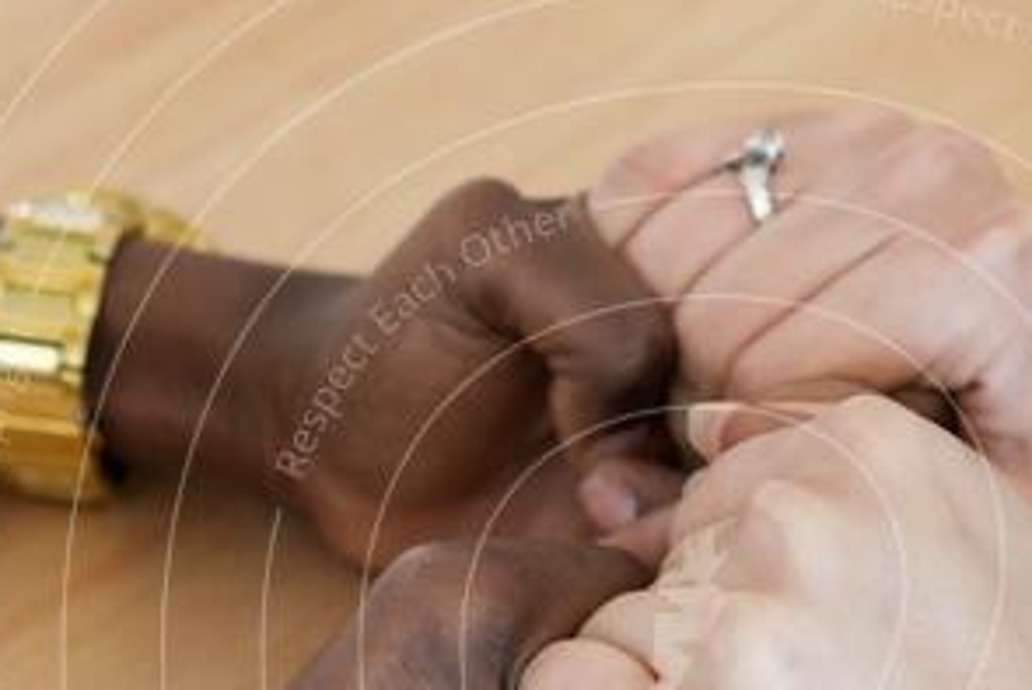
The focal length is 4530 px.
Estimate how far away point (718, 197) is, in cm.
101.0
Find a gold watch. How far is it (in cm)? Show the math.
Location: (50, 337)
Opposite edges: (19, 488), (78, 190)
Apparent span = √((78 - 19)² + (488 - 190)²) = 304 px
Physical span ≈ 7.0 cm
Distance = focal length · physical span / apparent span = 4530 · 7.0 / 304 = 104.3 cm
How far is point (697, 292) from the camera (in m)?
1.004
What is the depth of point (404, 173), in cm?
112.8
